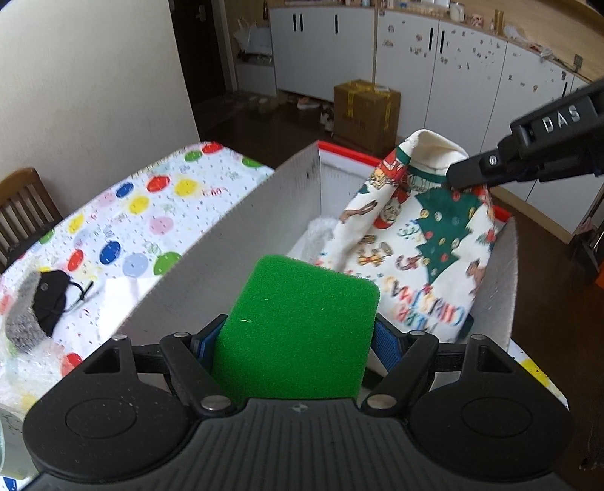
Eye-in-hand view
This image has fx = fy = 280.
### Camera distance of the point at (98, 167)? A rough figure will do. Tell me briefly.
From the viewpoint of this photo, the point at (98, 167) is 0.88 metres away.

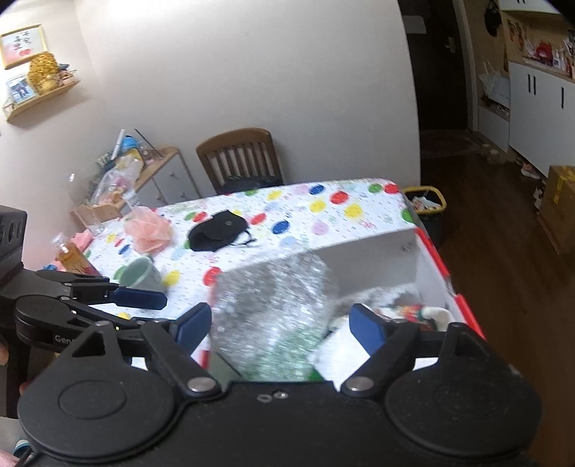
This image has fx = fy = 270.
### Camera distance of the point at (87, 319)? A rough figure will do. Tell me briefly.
From the viewpoint of this photo, the point at (87, 319) is 0.13 metres away.

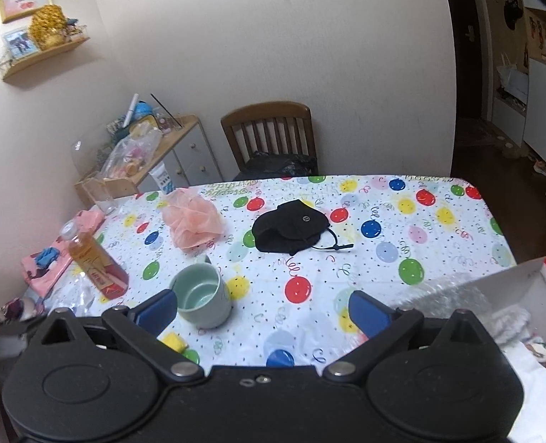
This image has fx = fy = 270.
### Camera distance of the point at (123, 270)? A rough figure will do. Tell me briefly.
From the viewpoint of this photo, the point at (123, 270) is 0.49 metres away.

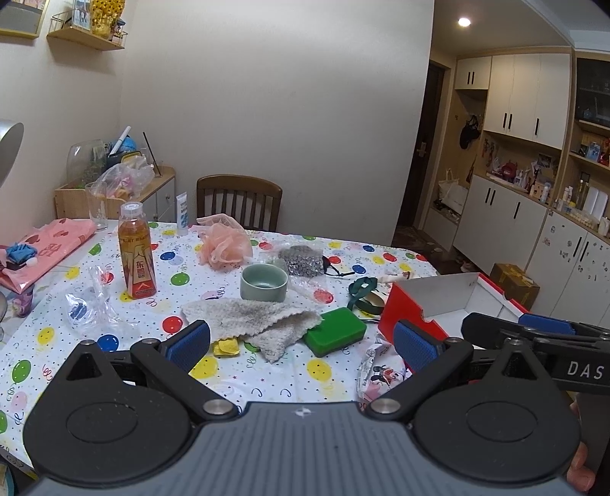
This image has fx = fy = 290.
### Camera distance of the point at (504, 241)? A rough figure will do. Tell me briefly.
From the viewpoint of this photo, the point at (504, 241) is 1.92 metres away.

